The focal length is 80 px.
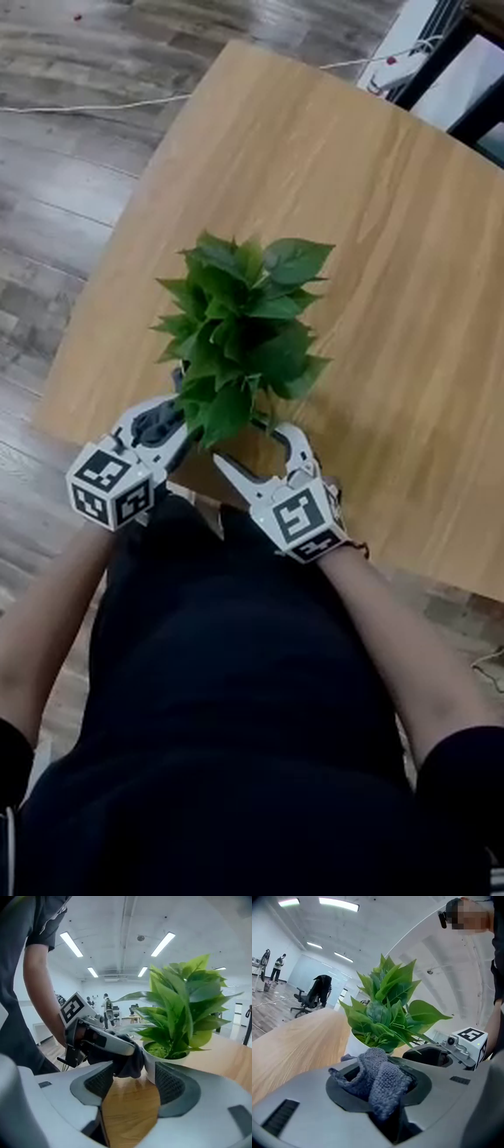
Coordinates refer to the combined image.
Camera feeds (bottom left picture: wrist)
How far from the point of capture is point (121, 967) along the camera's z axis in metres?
4.23

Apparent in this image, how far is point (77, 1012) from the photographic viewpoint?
0.15 m

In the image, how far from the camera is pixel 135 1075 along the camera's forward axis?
0.17m

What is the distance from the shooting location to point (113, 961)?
141.86 inches

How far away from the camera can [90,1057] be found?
15.7cm

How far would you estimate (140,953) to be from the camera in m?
3.10

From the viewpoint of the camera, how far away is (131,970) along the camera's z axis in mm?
4769

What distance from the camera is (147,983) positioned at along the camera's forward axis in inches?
218.10

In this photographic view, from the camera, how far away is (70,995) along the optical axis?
4.09 meters
